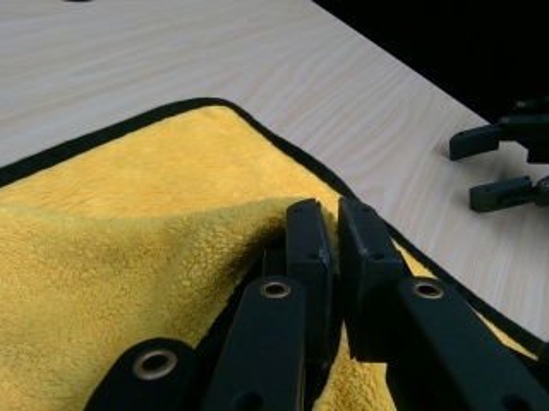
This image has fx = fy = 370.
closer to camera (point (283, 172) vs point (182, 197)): point (182, 197)
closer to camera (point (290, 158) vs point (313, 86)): point (290, 158)
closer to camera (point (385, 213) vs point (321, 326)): point (321, 326)
